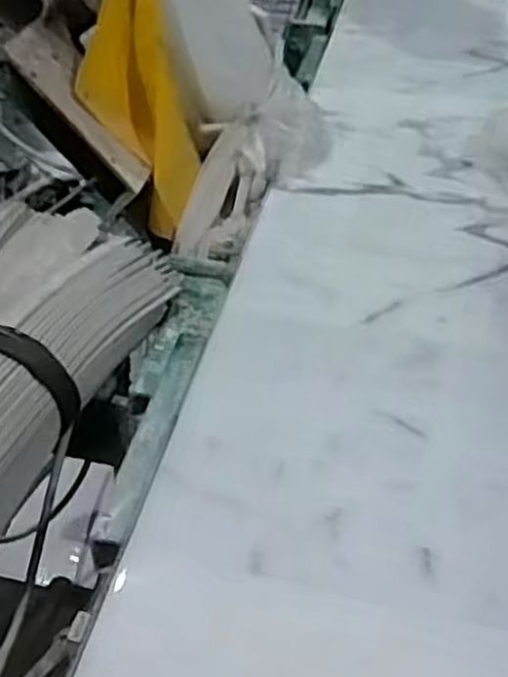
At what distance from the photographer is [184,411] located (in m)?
0.93

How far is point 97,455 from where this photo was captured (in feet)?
3.87

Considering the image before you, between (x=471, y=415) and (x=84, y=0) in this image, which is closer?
(x=471, y=415)

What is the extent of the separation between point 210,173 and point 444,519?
822mm

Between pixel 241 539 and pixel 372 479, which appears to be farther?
pixel 372 479

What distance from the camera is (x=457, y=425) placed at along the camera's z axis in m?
0.94

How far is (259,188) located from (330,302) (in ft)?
1.30

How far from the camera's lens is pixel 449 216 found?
1377mm

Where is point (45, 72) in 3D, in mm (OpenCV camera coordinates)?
(-336, -414, 1308)

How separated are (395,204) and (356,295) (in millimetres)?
327

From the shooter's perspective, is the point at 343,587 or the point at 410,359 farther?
the point at 410,359

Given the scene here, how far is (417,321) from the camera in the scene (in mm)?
1094

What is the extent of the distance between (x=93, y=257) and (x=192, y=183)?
0.28 meters

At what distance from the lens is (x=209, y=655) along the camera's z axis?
2.118 ft

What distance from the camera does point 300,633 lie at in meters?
0.68

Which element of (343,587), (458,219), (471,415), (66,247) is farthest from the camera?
(458,219)

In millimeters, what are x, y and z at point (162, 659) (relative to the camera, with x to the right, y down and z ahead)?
(-78, 278, 633)

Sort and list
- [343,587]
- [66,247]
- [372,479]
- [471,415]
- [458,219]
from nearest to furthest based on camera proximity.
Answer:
[343,587], [372,479], [471,415], [66,247], [458,219]

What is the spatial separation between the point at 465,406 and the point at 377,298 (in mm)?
230

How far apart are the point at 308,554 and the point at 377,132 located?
41.28 inches

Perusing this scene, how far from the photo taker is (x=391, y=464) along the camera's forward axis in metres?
0.88

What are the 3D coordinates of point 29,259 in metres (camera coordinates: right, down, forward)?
(-0.343, -0.117, 1.197)

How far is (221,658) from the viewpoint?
2.114ft
